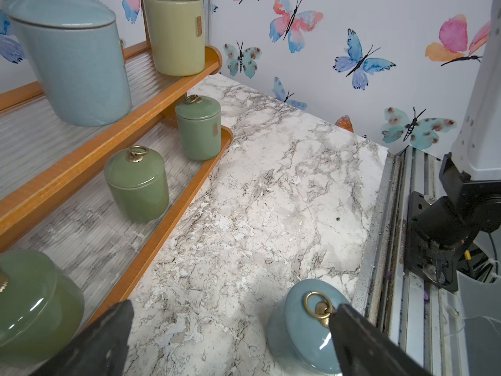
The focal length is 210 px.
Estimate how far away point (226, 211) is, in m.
0.367
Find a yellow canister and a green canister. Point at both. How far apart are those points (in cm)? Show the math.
Yellow canister: at (173, 17), depth ≈ 25.6 cm
Green canister: at (133, 170), depth ≈ 26.1 cm
Difference across the image ≈ 18.1 cm
Depth difference = 26.1 - 25.6 = 0.5 cm
Straight-line distance = √(difference across the image² + depth difference²) = √(18.1² + 0.5²) = 18.1 cm
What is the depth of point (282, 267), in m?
0.314
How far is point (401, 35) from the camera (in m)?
0.498
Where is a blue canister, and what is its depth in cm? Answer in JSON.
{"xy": [67, 32], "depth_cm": 16.2}
